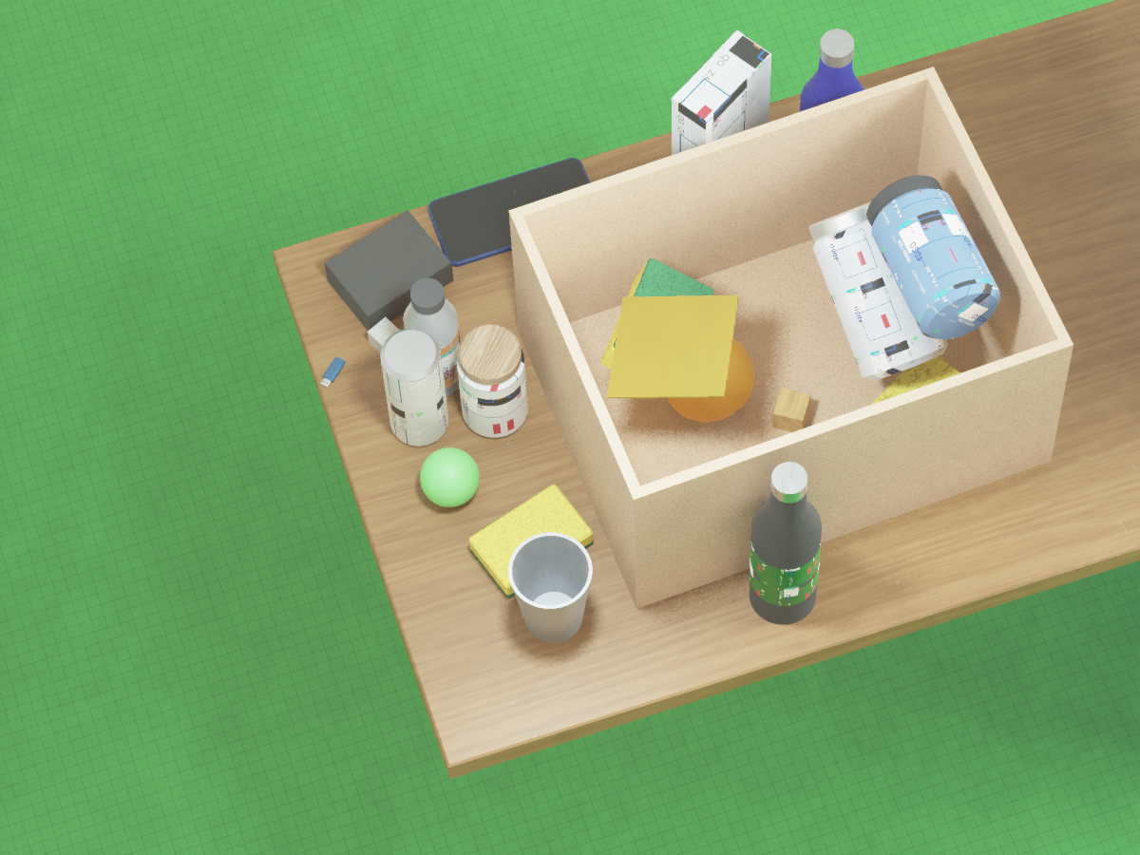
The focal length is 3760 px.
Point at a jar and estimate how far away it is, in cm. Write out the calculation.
Position in the image: (932, 257)
Edge pixels: (894, 183), (970, 332)
Apparent span = √((970 − 894)² + (332 − 183)²) = 167 px
Real span ≈ 14.6 cm
Distance from the camera = focal length × real span / apparent span = 3760 × 14.6 / 167 = 328.7 cm
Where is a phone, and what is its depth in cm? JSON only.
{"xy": [486, 208], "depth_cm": 351.1}
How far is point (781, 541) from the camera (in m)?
3.182
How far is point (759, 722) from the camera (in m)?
4.205
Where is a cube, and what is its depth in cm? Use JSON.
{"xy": [790, 410], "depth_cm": 338.0}
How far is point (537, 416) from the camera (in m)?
3.419
